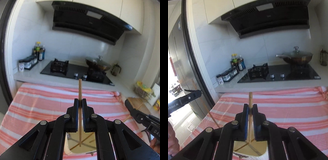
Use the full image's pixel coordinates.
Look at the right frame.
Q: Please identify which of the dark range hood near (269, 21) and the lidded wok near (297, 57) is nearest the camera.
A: The lidded wok sits closer.
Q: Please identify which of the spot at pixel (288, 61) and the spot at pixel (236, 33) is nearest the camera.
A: The spot at pixel (288, 61) sits closer.
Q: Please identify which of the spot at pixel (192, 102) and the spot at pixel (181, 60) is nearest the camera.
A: The spot at pixel (181, 60) sits closer.
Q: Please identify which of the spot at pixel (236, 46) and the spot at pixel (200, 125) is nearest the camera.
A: The spot at pixel (200, 125) sits closer.
